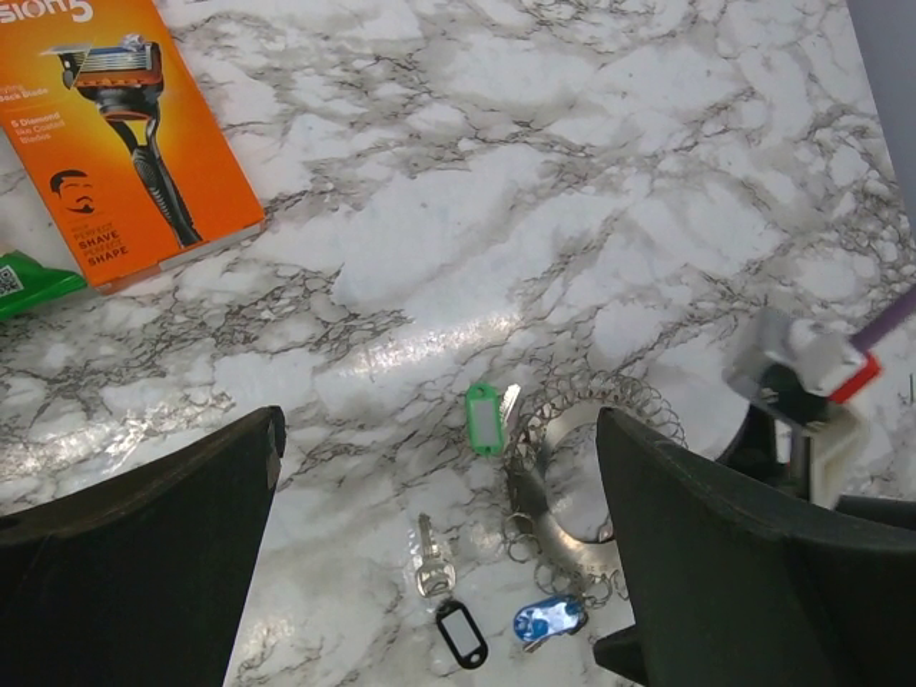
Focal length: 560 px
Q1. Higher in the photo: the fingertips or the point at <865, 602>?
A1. the fingertips

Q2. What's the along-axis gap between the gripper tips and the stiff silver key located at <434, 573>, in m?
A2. 0.040 m

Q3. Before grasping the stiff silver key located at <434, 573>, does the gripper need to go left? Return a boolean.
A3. true

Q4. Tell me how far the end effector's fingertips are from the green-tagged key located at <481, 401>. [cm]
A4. 23.8 cm

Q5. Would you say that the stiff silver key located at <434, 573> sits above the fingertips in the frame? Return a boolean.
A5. false

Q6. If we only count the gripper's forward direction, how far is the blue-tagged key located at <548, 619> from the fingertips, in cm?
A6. 2.3 cm

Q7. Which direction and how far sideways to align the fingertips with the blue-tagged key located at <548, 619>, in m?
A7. right by 0.066 m

